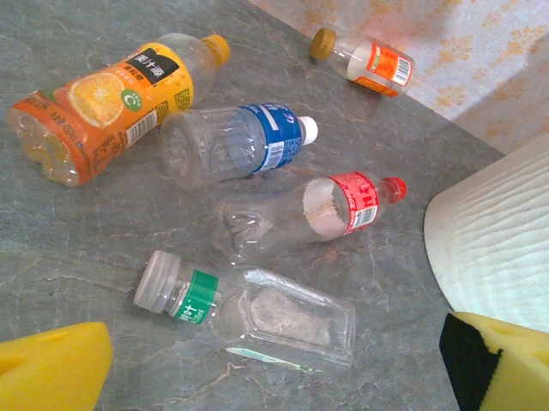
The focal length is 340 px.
What distance is there between the table at 69,239 and the green-label bottle at 249,307, in inches? Return JSON. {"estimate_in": 5.4}
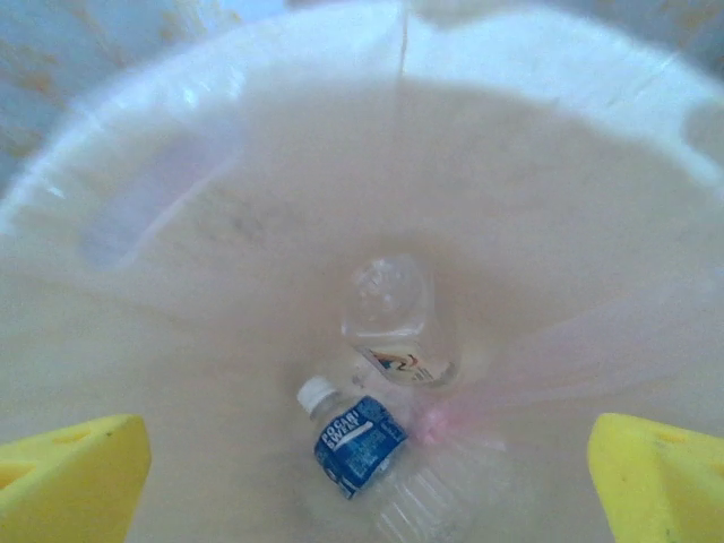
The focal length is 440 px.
What distance is there between the spot at 304,387 and the spot at 208,363, in inches? Return JSON. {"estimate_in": 5.4}
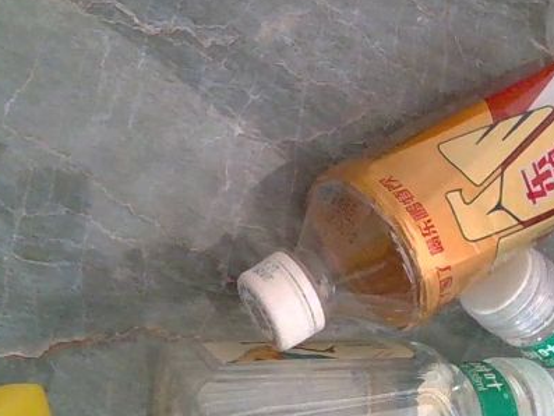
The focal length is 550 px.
What distance is there between the spot at 359,325 and the table at 52,39, in inches? Return JSON. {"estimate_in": 6.4}
